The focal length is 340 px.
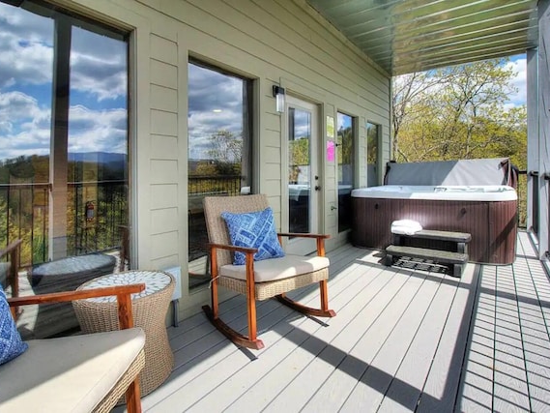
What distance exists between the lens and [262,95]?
10.7 ft

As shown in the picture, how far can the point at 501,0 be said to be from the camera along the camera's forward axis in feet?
13.0

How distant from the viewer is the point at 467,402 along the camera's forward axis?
5.20 ft

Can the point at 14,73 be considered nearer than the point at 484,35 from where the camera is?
Yes

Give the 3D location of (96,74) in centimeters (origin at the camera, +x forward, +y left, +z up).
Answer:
(207, 110, 81)

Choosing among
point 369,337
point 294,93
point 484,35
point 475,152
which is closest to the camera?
point 369,337

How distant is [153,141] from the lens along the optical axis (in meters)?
2.29

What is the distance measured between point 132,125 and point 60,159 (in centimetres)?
48

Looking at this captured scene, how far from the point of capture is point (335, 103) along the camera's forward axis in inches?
186

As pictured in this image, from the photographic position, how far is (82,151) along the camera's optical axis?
2021mm

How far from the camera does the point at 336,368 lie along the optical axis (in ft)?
6.06

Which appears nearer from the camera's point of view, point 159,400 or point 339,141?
point 159,400

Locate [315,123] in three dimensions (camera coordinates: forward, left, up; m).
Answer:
(4.39, -0.52, 1.07)

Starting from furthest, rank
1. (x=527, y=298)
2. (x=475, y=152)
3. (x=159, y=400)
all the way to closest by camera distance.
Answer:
1. (x=475, y=152)
2. (x=527, y=298)
3. (x=159, y=400)

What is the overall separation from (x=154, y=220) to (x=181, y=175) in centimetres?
39

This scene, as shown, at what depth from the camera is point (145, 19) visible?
86.4 inches

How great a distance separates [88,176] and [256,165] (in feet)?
5.13

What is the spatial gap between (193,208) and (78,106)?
1.07m

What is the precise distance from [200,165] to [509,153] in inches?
377

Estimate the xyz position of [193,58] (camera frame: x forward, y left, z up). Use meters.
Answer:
(2.65, 0.64, 1.16)

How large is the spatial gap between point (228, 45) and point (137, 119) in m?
1.14

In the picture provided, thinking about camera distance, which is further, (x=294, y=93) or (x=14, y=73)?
(x=294, y=93)

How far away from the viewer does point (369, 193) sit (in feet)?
15.6
